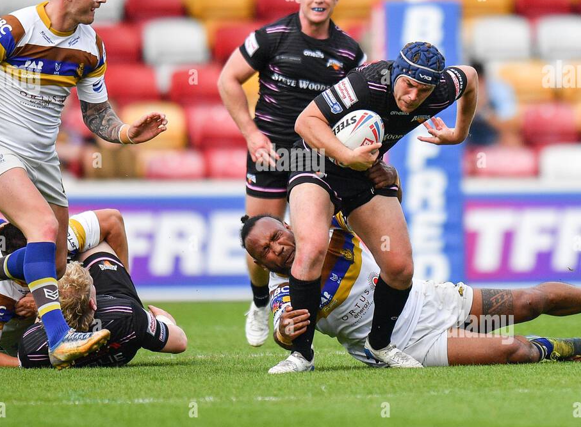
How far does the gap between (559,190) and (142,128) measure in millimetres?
6445

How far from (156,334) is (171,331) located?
0.69 feet

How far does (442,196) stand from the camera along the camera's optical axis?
37.0 ft

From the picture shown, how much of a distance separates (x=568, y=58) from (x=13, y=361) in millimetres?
10441

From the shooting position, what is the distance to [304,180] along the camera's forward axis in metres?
6.49

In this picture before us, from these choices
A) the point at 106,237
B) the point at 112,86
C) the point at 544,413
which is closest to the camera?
the point at 544,413

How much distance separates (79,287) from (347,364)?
1638 mm

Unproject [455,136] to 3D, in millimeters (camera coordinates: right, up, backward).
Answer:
(945, 445, -6927)

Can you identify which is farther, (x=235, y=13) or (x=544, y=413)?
(x=235, y=13)

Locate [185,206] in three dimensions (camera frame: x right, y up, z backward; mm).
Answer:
(-1031, 69, -11860)

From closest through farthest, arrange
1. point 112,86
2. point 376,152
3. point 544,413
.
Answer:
point 544,413 < point 376,152 < point 112,86

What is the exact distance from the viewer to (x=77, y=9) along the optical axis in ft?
21.6

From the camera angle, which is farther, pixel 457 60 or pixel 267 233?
pixel 457 60

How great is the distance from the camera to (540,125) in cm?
1462

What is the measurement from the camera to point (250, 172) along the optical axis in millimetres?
8394

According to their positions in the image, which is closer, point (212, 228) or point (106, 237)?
point (106, 237)

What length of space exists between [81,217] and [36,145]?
26.0 inches

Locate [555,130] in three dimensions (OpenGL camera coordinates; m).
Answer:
(3.21, 1.00, -14.63)

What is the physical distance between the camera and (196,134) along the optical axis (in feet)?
46.1

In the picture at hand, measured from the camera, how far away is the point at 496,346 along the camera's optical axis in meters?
6.65

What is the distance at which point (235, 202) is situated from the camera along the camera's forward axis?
11.8 metres

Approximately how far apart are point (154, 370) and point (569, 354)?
2330mm

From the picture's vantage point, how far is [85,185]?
11.8 m
